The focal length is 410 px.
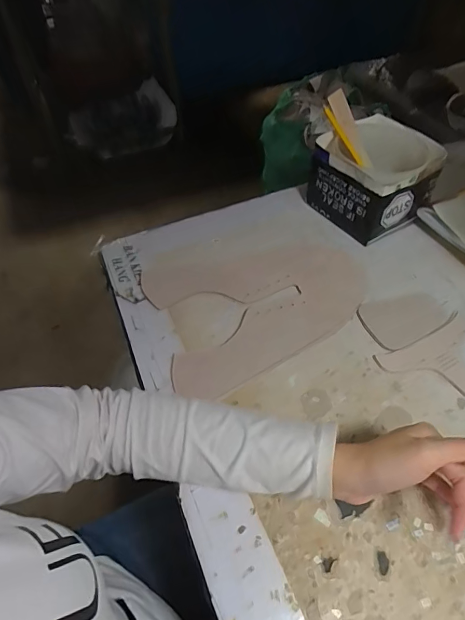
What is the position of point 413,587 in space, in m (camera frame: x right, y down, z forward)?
(0.146, 0.223, 0.325)

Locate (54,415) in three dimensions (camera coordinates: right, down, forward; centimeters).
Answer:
(-14.4, 8.5, 32.7)

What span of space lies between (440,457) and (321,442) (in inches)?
3.22

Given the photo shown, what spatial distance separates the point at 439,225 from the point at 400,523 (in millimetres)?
371

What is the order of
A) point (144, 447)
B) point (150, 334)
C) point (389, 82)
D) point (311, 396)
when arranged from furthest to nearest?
point (389, 82)
point (150, 334)
point (311, 396)
point (144, 447)

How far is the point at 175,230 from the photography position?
0.596 metres

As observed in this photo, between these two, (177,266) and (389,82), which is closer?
(177,266)

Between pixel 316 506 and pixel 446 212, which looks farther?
pixel 446 212

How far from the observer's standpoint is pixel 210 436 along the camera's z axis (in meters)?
0.339

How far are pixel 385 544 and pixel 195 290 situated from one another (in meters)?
0.337

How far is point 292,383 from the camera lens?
0.438m

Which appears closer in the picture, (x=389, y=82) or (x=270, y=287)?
(x=270, y=287)

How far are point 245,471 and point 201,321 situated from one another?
0.207m

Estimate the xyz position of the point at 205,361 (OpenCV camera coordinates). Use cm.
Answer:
(-3.1, 5.7, 45.5)

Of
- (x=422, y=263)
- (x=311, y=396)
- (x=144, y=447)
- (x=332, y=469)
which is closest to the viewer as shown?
(x=332, y=469)

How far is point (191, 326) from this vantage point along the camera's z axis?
0.488m

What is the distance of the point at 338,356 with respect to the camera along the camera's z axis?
1.504ft

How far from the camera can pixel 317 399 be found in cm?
42.7

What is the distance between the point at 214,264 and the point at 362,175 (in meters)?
0.219

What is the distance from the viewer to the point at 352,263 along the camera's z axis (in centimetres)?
54.5

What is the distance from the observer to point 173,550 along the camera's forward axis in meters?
0.520

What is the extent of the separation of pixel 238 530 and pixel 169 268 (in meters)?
0.330

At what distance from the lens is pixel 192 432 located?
340 mm
